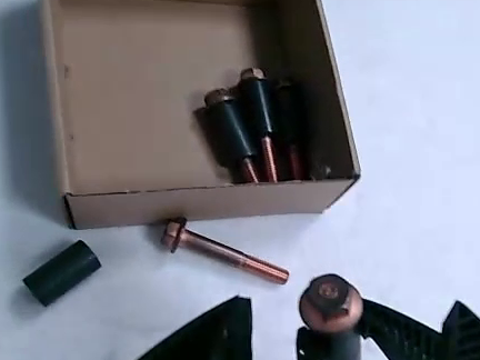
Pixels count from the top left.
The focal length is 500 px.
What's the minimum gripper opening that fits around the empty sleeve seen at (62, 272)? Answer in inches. 0.7 inches
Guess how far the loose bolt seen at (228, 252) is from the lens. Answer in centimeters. 29.3 centimeters
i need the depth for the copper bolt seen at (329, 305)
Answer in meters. 0.166 meters
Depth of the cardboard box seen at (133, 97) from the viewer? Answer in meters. 0.314 meters
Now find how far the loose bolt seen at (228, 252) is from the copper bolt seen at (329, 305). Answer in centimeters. 13.5 centimeters
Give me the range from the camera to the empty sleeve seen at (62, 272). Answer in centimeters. 25.6 centimeters
